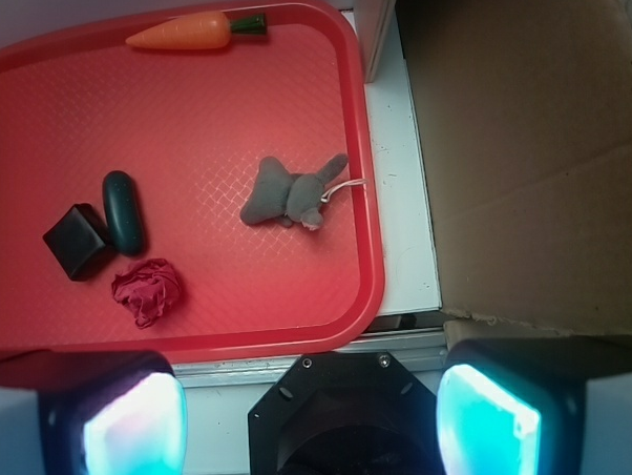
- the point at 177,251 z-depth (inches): 12.1
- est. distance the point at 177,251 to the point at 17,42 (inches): 11.3
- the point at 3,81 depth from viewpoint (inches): 12.5
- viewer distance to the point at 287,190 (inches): 11.6
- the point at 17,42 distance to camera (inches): 12.4
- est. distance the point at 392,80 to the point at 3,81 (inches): 15.7
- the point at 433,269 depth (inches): 12.3
